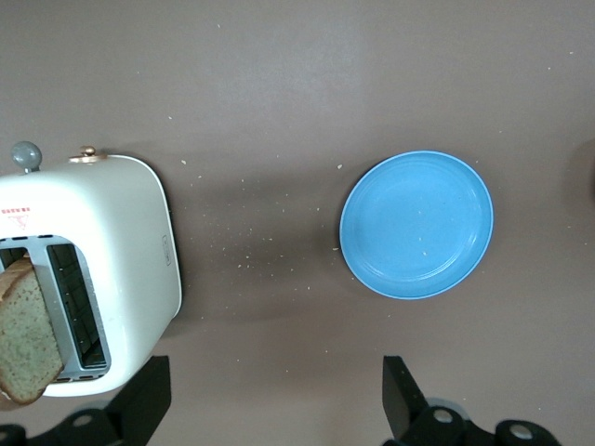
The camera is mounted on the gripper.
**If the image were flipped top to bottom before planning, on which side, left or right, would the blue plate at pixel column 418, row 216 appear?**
right

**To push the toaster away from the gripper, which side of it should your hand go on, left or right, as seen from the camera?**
right

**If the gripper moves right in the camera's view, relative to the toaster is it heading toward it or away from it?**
away from it

